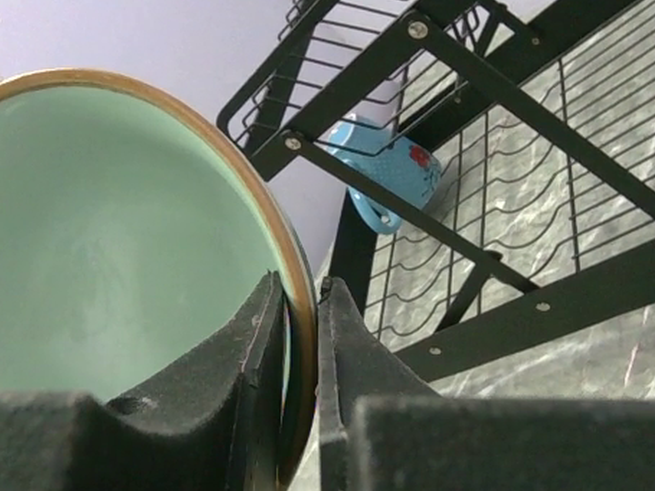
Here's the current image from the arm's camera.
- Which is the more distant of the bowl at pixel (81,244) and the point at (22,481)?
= bowl at pixel (81,244)
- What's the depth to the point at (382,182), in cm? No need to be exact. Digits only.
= 62
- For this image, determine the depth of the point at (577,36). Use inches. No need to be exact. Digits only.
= 21
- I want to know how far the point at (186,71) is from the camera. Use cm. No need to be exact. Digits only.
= 85
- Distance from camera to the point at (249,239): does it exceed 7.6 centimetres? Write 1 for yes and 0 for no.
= 1
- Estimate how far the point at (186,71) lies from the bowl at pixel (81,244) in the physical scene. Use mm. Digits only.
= 726
